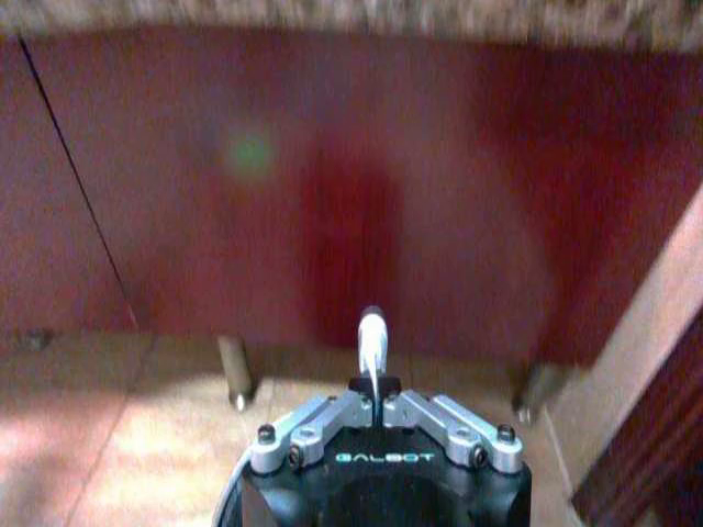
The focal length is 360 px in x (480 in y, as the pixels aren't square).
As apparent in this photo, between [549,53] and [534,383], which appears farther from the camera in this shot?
[534,383]

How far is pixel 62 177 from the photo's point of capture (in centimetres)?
44.8

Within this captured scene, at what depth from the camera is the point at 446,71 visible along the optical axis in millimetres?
366

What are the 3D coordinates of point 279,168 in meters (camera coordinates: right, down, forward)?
(-0.088, -0.091, 0.429)

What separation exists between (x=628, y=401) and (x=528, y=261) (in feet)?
0.711

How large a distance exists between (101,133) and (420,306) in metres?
0.438

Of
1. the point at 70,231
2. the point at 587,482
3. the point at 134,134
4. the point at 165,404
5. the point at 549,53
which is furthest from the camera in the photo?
the point at 165,404

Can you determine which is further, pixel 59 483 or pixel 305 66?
pixel 59 483

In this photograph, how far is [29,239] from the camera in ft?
1.635

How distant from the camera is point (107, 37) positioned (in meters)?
0.365

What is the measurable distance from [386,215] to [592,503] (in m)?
0.484

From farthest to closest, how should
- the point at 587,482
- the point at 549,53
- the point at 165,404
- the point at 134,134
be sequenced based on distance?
the point at 165,404
the point at 587,482
the point at 134,134
the point at 549,53

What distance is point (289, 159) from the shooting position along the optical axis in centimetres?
42.2

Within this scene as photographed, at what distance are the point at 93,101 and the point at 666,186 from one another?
2.164 feet

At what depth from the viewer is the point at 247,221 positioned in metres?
0.468

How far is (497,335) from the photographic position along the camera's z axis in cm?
54.7

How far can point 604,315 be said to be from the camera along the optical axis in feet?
1.692

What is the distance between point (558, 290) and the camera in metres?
0.497

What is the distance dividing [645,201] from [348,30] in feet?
1.251

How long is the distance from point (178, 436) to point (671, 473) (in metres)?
0.774

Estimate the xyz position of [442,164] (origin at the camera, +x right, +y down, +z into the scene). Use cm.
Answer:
(10.3, -9.3, 41.6)

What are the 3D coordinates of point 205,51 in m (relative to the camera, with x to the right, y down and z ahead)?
(-0.151, -0.169, 0.367)

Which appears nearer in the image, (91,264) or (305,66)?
(305,66)
